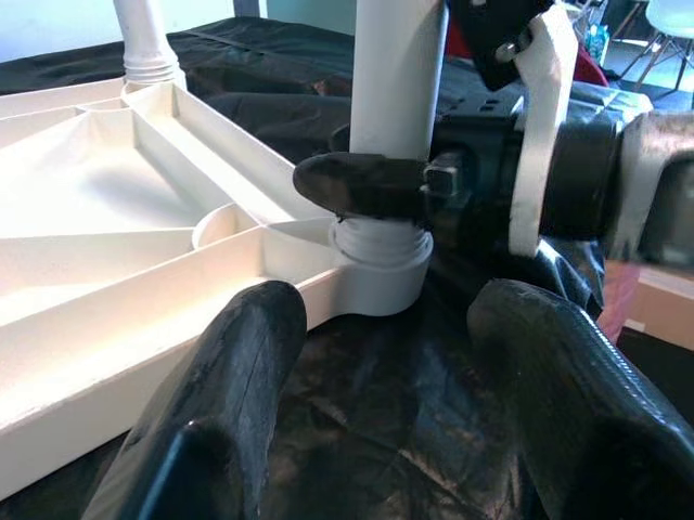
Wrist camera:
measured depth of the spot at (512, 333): 8.0cm.
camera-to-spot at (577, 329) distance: 6.9cm.
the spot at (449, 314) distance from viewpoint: 20.8cm.
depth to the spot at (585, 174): 14.6cm.
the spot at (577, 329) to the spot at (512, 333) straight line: 1.3cm.
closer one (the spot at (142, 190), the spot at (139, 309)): The spot at (139, 309).
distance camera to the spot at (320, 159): 18.2cm.
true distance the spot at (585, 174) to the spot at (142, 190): 24.1cm.
